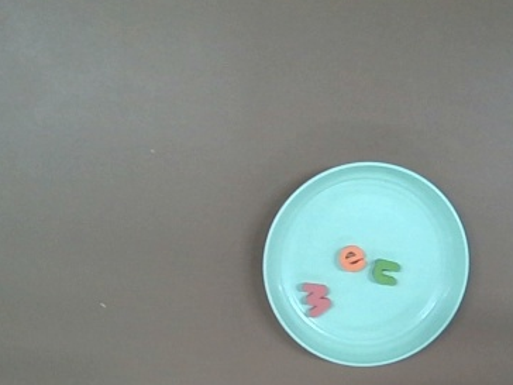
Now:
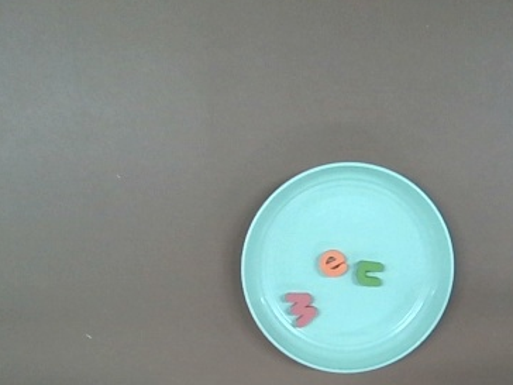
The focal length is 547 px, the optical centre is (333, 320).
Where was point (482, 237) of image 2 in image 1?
[496, 249]
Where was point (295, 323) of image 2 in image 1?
[308, 313]
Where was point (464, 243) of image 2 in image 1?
[478, 252]
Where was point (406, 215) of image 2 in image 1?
[427, 219]
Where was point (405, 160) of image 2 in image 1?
[432, 166]
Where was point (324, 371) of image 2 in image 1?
[333, 362]
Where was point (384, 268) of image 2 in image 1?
[400, 268]
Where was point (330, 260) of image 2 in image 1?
[350, 255]
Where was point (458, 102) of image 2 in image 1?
[488, 117]
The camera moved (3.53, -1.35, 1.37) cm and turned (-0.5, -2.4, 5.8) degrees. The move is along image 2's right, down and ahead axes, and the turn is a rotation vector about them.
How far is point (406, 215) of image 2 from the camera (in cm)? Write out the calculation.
Match in image 1: (427, 219)
Lens distortion: small
Without the rotation = (427, 219) rotated by (0.5, 2.4, -5.8) degrees = (440, 203)
Parallax in x = 440 - 406 = 34 px
Pixels from centre = 440 - 333 = 107 px
Depth = (focal length * move right - pixels from centre * move ahead) / parallax = (547 * 3.53 - 107 * 1.37) / 34 = (1930.91 - 146.59) / 34 = 1784.32 / 34 = 52.5 cm
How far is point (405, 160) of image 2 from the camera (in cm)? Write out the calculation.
Match in image 1: (432, 166)
Lens distortion: small
Without the rotation = (432, 166) rotated by (0.5, 2.4, -5.8) degrees = (440, 149)
Parallax in x = 440 - 405 = 35 px
Pixels from centre = 440 - 333 = 107 px
Depth = (focal length * move right - pixels from centre * move ahead) / parallax = (547 * 3.53 - 107 * 1.37) / 35 = (1930.91 - 146.59) / 35 = 1784.32 / 35 = 51.0 cm
